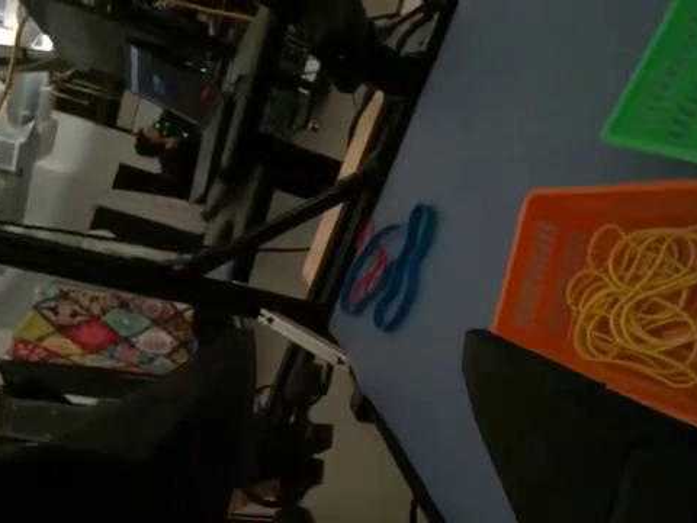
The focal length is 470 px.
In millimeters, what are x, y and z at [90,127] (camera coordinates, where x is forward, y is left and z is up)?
(4655, 2618, 1361)

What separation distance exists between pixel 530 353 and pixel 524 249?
0.863 ft

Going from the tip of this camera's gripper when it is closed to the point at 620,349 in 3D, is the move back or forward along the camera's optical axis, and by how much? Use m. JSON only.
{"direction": "forward", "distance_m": 0.191}

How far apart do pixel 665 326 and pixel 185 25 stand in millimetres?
1384

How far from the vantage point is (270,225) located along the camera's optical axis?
2.108 feet

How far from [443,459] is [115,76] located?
4.425 feet

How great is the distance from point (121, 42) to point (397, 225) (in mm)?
1009

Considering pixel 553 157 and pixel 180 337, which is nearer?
pixel 553 157

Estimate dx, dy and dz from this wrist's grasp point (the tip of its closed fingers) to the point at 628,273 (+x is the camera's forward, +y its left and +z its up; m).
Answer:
(0.196, -0.170, 0.012)

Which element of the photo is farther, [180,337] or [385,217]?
[180,337]

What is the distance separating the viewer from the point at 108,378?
10.494 feet

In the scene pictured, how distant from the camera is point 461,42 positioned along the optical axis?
578 millimetres

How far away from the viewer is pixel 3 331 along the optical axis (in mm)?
4138

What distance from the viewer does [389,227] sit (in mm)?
610

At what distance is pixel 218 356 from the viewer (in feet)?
0.28

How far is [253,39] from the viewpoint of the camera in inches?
48.11

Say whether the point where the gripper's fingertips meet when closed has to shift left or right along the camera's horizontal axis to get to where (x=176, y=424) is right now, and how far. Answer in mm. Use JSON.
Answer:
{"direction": "left", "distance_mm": 27}

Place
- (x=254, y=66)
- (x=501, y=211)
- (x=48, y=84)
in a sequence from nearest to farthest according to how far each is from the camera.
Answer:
1. (x=501, y=211)
2. (x=254, y=66)
3. (x=48, y=84)

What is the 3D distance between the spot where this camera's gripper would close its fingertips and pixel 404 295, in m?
0.43

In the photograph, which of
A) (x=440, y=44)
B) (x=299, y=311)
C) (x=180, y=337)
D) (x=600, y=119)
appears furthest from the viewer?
(x=180, y=337)

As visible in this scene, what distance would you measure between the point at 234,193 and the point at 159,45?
0.43m

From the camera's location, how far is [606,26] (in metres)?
0.39

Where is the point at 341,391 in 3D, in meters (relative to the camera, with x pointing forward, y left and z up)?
(0.627, 0.010, -0.172)

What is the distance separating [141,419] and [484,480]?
37.8 centimetres

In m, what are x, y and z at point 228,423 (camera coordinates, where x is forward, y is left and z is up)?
(0.082, 0.021, -0.029)

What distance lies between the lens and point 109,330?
366.0 centimetres
